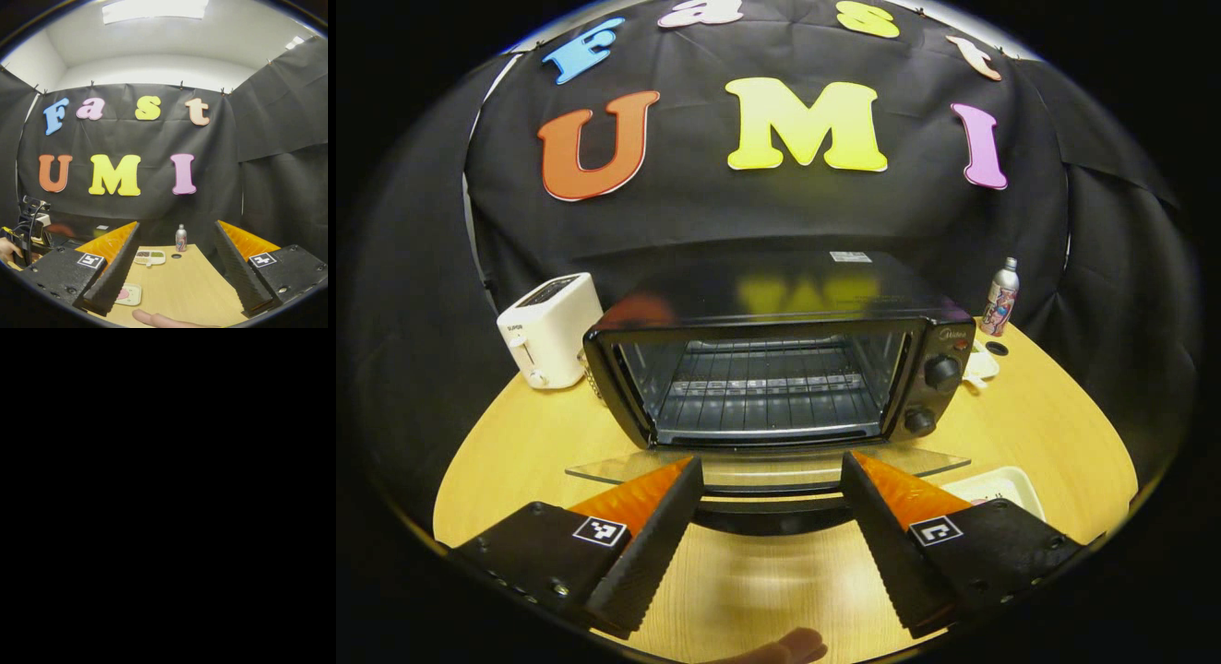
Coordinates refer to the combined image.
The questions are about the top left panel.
<question>If I'm looking through this camera, how far away is the surface at <156, 64>?
a: 3188 millimeters b: 1485 millimeters</question>
<answer>b</answer>
<question>What's the range from the camera to the surface at <178, 198>?
a: 948 millimeters b: 1509 millimeters</question>
<answer>a</answer>
<question>Now find how far the surface at <257, 143> is from the surface at <88, 85>.
a: 2445 millimeters b: 7340 millimeters c: 1411 millimeters d: 4236 millimeters</question>
<answer>c</answer>
<question>Who's farther from the camera here, the surface at <257, 143> or the surface at <237, 94>?
a: the surface at <237, 94> b: the surface at <257, 143></question>
<answer>a</answer>
<question>Find the depth of the surface at <88, 85>.
a: 460 millimeters b: 979 millimeters</question>
<answer>b</answer>
<question>quick q: the surface at <231, 81> under 900 millimeters from the cam?
a: No b: Yes</question>
<answer>a</answer>
<question>what is distance between the surface at <178, 198> and the surface at <231, 81>
a: 1710 millimeters b: 513 millimeters c: 937 millimeters</question>
<answer>a</answer>
<question>Could you estimate how far the surface at <158, 228> is from the camera?
a: 252 millimeters b: 896 millimeters c: 475 millimeters</question>
<answer>b</answer>
